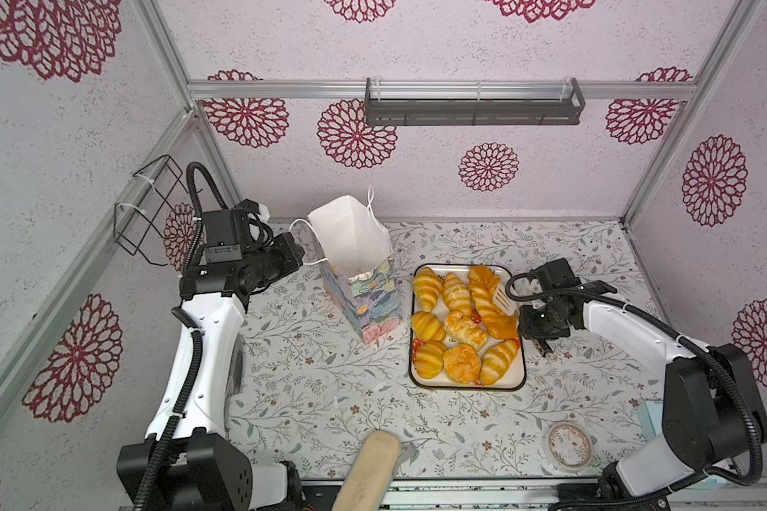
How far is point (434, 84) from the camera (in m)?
0.936
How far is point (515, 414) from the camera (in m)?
0.874
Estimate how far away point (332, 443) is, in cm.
83.6
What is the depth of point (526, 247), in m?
1.177
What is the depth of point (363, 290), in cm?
81.3
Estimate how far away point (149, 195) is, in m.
0.798
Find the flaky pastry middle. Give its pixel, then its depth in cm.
(464, 330), 95.3 cm
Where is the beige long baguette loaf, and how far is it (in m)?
(372, 465), 0.782 m
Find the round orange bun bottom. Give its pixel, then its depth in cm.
(462, 363), 89.2 cm
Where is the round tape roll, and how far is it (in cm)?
(568, 446), 83.4 cm
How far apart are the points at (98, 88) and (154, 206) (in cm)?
22.0
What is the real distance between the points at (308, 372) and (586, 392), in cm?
63.0
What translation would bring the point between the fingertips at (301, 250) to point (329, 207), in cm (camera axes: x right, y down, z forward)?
3.0, -9.8, 10.7
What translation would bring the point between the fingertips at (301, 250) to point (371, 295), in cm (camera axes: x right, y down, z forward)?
13.1, 9.5, 5.3
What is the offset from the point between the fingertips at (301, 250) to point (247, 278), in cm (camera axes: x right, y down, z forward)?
-0.7, 4.5, -23.6
